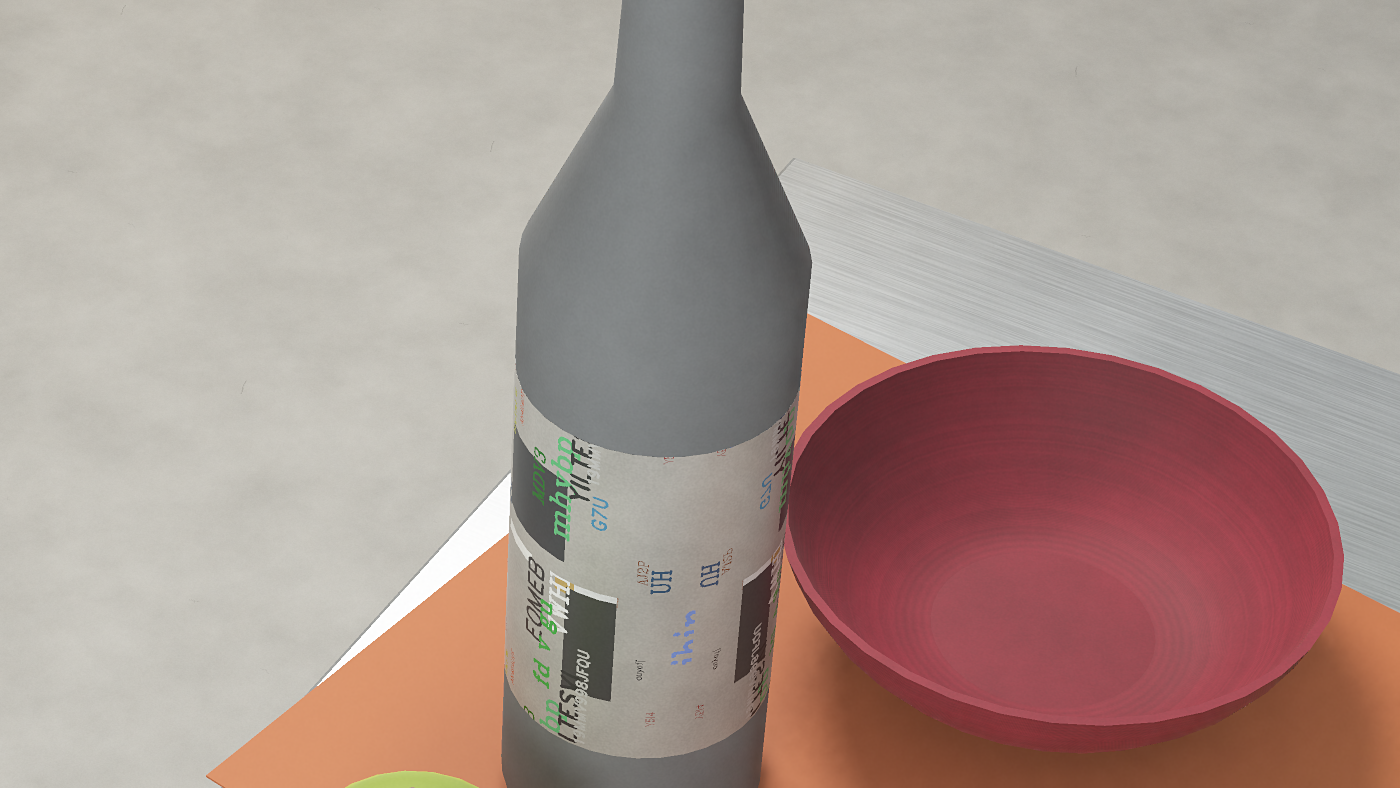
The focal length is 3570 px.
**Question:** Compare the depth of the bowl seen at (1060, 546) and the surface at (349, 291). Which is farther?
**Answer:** The surface at (349, 291)

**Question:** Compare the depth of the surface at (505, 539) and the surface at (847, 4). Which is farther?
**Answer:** The surface at (847, 4)

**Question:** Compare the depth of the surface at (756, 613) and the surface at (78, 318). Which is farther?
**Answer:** The surface at (78, 318)

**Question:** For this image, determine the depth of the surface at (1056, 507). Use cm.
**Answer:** 112.6 centimetres

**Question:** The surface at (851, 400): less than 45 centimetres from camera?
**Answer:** No

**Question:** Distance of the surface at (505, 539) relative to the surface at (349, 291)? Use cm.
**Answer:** 110.1 centimetres

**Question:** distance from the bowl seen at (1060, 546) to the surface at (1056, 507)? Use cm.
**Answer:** 1.4 centimetres

